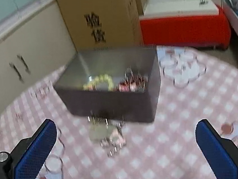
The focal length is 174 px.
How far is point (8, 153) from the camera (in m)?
0.063
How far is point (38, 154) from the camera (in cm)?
8.0
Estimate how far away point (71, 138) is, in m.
0.244
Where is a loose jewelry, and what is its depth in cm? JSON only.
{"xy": [107, 135], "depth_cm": 23.1}
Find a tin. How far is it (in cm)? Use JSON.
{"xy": [112, 94], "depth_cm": 21.2}
